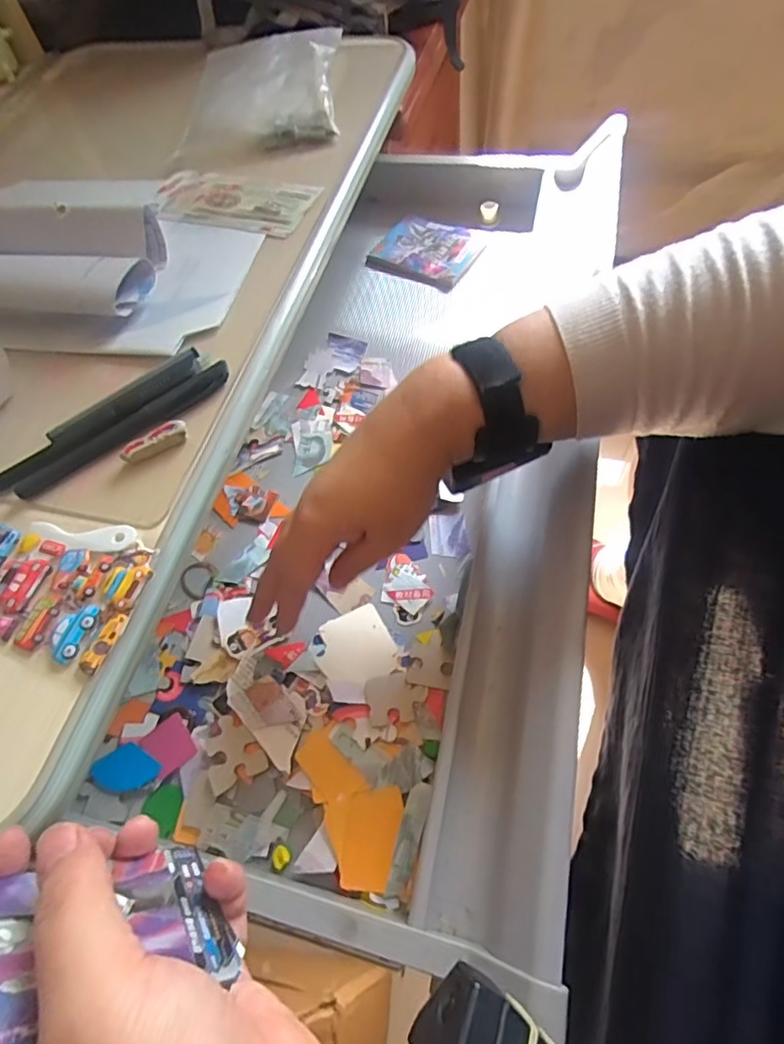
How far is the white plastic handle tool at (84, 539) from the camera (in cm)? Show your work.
Opposite edges: (29, 532), (137, 536)
True size across the view ≈ 5.8 cm
Size in pixels = sqrt((137 - 29)^2 + (536 - 532)^2) = 108 px
Focal length ≈ 560 px
Depth = focal length * true size / size in pixels = 560 * 5.8 / 108 = 30.1 cm
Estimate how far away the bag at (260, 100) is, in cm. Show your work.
Opposite edges: (178, 149), (338, 129)
True size across the view ≈ 15.1 cm
Size in pixels = sqrt((338 - 178)^2 + (149 - 129)^2) = 161 px
Depth = focal length * true size / size in pixels = 560 * 15.1 / 161 = 52.5 cm
